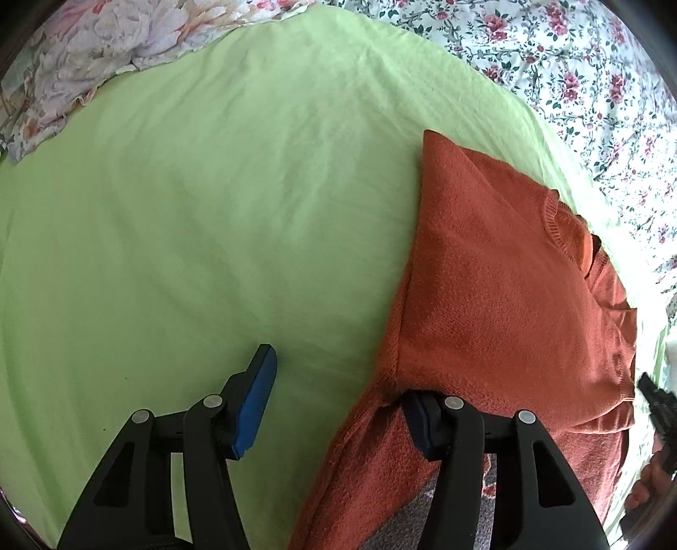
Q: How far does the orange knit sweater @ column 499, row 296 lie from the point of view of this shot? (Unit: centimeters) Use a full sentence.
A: In this image, the depth of the orange knit sweater @ column 499, row 296 is roughly 14.1 cm.
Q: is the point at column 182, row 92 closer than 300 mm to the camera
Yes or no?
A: yes
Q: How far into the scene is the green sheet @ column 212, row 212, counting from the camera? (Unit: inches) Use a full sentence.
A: From where the picture was taken, the green sheet @ column 212, row 212 is about 5.5 in away.
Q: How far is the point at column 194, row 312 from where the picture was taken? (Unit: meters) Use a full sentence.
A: From where the picture was taken, the point at column 194, row 312 is about 0.120 m away.
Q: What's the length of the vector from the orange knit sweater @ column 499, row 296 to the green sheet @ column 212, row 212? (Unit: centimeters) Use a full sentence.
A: distance from the orange knit sweater @ column 499, row 296 to the green sheet @ column 212, row 212 is roughly 18.6 cm
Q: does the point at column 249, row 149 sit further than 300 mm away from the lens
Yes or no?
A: no
